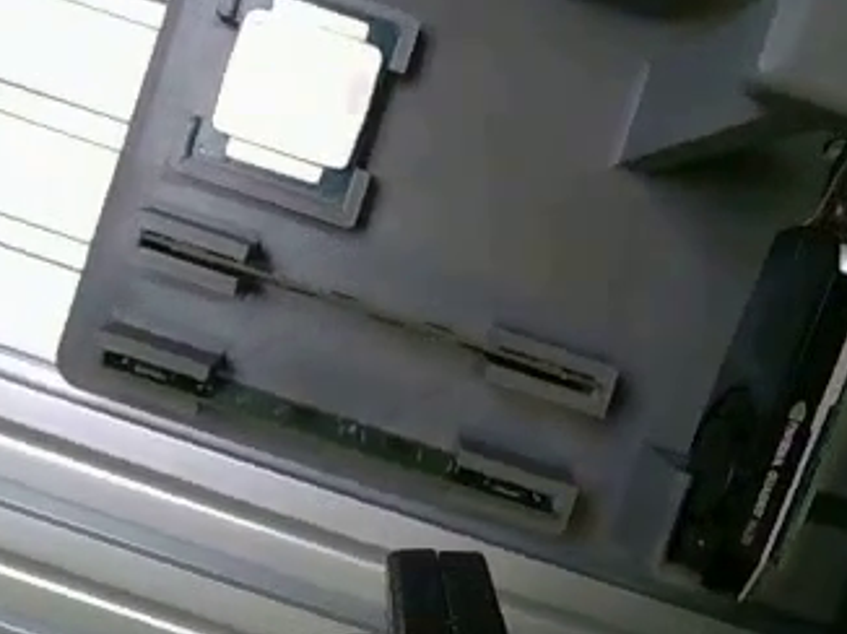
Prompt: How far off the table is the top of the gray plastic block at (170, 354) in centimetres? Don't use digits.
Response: three centimetres

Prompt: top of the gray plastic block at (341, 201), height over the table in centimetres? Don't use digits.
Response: two centimetres

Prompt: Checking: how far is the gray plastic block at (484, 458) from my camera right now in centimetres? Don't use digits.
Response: twenty-nine centimetres

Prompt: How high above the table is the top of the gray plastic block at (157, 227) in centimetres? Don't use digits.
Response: four centimetres

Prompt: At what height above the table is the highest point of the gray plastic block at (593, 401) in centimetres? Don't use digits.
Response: three centimetres

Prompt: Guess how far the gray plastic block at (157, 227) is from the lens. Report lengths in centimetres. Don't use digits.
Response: twenty-nine centimetres

